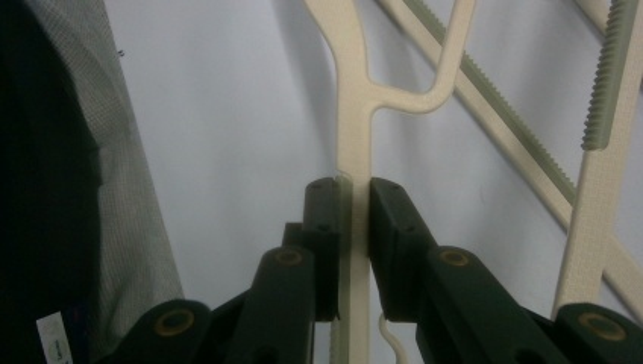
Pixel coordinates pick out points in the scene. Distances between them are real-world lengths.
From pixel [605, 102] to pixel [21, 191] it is 27 centimeters.
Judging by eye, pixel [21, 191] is 19 centimeters from the camera.
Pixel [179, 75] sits 15 centimeters from the camera.
